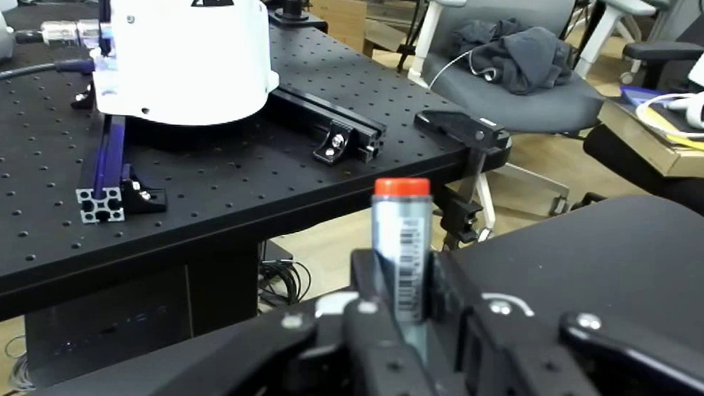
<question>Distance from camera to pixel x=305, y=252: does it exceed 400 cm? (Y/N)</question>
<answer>N</answer>
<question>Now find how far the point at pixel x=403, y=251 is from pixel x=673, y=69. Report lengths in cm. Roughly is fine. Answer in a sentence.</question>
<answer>The distance from pixel x=673, y=69 to the point at pixel x=403, y=251 is 187 cm.</answer>
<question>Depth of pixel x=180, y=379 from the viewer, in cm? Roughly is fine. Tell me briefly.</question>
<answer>Pixel x=180, y=379 is at a depth of 10 cm.</answer>
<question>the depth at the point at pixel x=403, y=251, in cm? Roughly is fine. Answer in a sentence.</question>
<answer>From the viewpoint of this photo, the point at pixel x=403, y=251 is 16 cm away.</answer>
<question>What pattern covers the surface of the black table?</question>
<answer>Rows of small holes</answer>
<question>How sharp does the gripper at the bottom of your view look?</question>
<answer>Somewhat blurry</answer>
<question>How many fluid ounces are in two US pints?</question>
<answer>Two US pints are 32 US fluid ounces.</answer>
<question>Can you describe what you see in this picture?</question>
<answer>A gripper holds a clear tube-shaped object with a red top near a black table with rows of holes, with white equipment on the table and office chairs in the background.</answer>
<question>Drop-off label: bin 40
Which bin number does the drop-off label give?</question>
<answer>Bin 40</answer>
